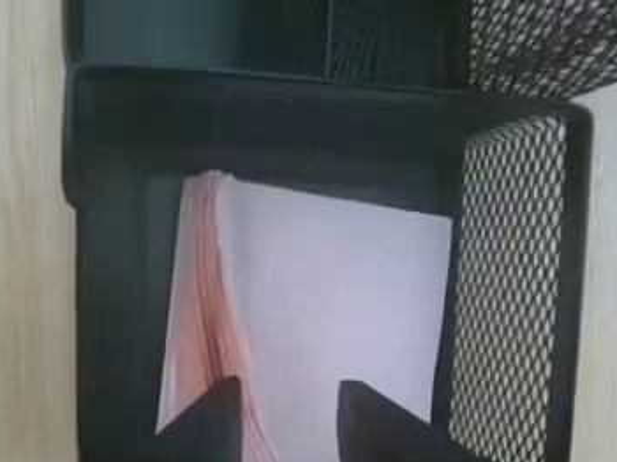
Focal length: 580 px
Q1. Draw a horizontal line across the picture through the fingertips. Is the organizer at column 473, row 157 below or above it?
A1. above

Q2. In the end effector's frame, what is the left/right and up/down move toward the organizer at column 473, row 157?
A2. right by 0.050 meters, up by 0.043 meters

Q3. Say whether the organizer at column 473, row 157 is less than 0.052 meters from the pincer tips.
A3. no

